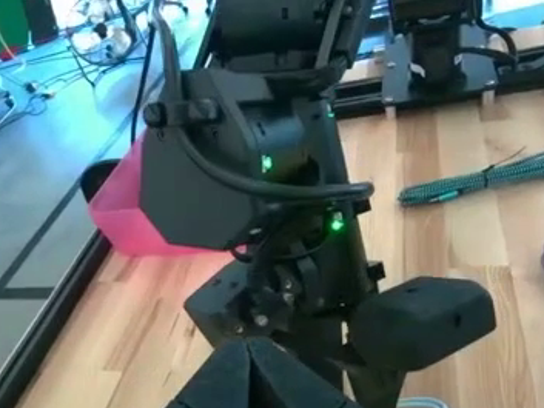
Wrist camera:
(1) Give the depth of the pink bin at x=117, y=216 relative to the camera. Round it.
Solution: 53 cm
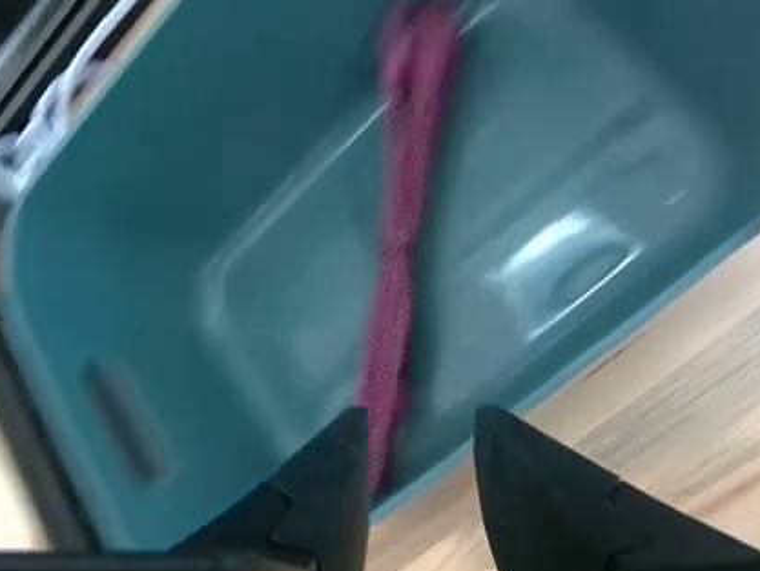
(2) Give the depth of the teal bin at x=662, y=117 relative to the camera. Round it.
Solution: 18 cm
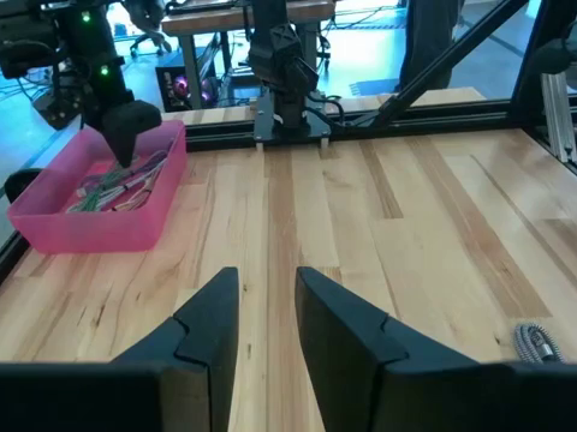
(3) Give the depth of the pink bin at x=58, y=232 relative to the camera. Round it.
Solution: 48 cm
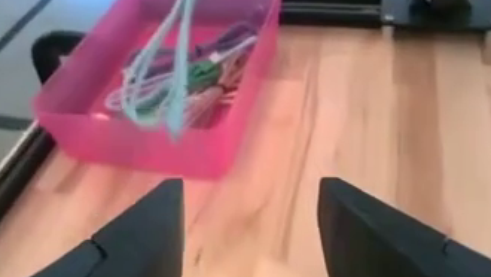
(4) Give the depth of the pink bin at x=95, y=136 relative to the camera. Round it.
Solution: 43 cm
